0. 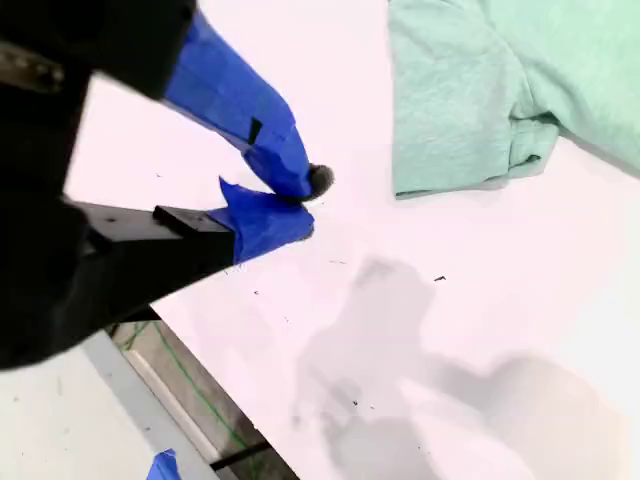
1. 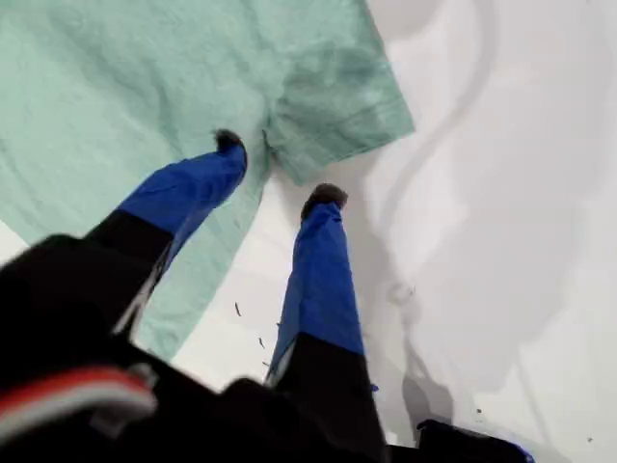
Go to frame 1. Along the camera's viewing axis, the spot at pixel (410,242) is 28.5 cm out.
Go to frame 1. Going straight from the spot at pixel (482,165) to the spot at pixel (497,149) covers 1.1 cm.
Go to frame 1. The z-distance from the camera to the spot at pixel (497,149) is 24.9 cm.
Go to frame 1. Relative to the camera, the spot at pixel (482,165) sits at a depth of 25.4 cm.
